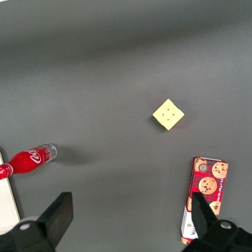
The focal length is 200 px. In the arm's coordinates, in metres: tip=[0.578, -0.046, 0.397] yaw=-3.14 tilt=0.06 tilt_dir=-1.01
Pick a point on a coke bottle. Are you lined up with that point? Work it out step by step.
Coke bottle: pixel (25, 163)
Where the gripper would land: (144, 134)
Error right in the image ~ -0.265 m
Error up in the image ~ -0.047 m
Image right, in the arm's axes = (cos(yaw), sin(yaw)) = (cos(-3.14), sin(-3.14)) = (-1.000, -0.002)
Image up, in the arm's axes = (-sin(yaw), cos(yaw)) = (0.002, -1.000)
Move = error right * image right + error up * image up = -0.265 * (-1.000, -0.002) + (-0.047) * (0.002, -1.000) = (0.265, 0.048) m
Goal = tip + move = (0.578, -0.046) + (0.265, 0.048) = (0.843, 0.002) m
Length of the move = sqrt(0.265**2 + 0.048**2) = 0.269 m
Lined up (within 0.02 m)? 0.269 >= 0.02, so no
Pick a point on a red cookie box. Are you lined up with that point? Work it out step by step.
Red cookie box: pixel (208, 184)
Where the gripper would land: (144, 134)
Error right in the image ~ 0.165 m
Error up in the image ~ -0.132 m
Image right, in the arm's axes = (cos(yaw), sin(yaw)) = (cos(-3.14), sin(-3.14)) = (-1.000, -0.002)
Image up, in the arm's axes = (-sin(yaw), cos(yaw)) = (0.002, -1.000)
Move = error right * image right + error up * image up = 0.165 * (-1.000, -0.002) + (-0.132) * (0.002, -1.000) = (-0.165, 0.132) m
Goal = tip + move = (0.578, -0.046) + (-0.165, 0.132) = (0.413, 0.086) m
Length of the move = sqrt((-0.165)**2 + 0.132**2) = 0.211 m
Lined up (within 0.02 m)? 0.211 >= 0.02, so no
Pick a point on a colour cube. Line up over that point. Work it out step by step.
Colour cube: pixel (168, 114)
Where the gripper would land: (144, 134)
Error right in the image ~ 0.061 m
Error up in the image ~ 0.055 m
Image right, in the arm's axes = (cos(yaw), sin(yaw)) = (cos(-3.14), sin(-3.14)) = (-1.000, -0.002)
Image up, in the arm's axes = (-sin(yaw), cos(yaw)) = (0.002, -1.000)
Move = error right * image right + error up * image up = 0.061 * (-1.000, -0.002) + 0.055 * (0.002, -1.000) = (-0.061, -0.055) m
Goal = tip + move = (0.578, -0.046) + (-0.061, -0.055) = (0.517, -0.101) m
Length of the move = sqrt((-0.061)**2 + (-0.055)**2) = 0.082 m
Lined up to begin with (within 0.02 m)? 0.082 >= 0.02, so no
